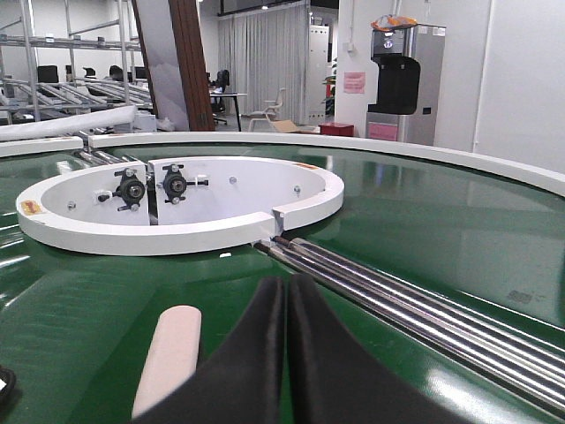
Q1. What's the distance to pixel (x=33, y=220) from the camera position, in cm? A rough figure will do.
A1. 67 centimeters

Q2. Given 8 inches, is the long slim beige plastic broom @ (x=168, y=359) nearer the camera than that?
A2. no

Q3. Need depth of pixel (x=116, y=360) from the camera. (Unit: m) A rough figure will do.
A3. 0.41 meters

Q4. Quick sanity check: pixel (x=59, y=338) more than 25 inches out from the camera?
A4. no

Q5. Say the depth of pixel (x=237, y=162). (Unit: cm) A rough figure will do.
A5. 117 centimeters

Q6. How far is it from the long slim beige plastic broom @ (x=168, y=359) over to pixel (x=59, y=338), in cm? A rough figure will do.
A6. 19 centimeters

